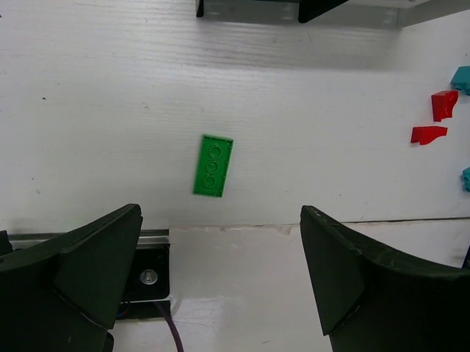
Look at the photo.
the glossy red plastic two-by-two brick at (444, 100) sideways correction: right 24.3 cm
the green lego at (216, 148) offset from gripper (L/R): left 0.9 cm
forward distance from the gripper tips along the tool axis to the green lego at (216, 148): 13.3 cm
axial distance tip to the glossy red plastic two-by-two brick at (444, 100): 18.8 cm
